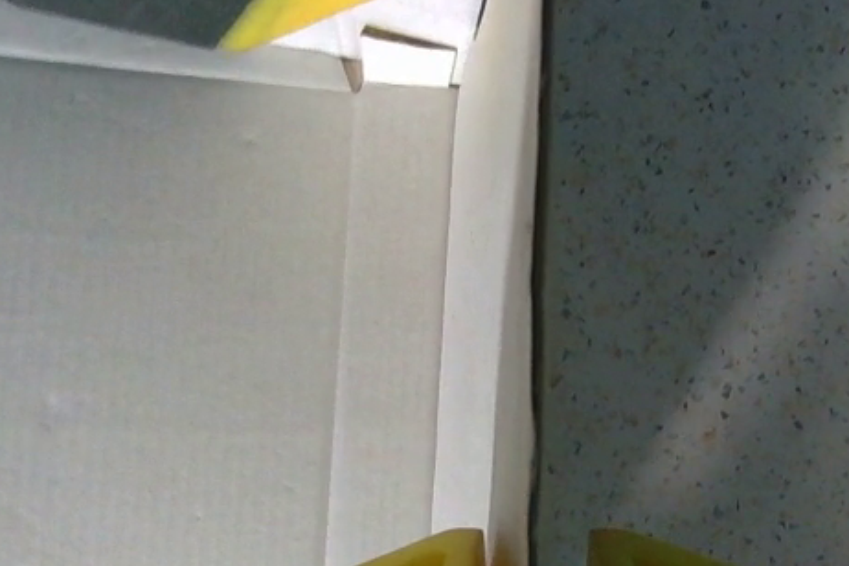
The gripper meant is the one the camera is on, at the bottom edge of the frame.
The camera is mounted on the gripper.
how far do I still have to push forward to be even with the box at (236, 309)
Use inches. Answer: 5 inches.
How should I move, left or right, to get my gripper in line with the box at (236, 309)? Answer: Left.
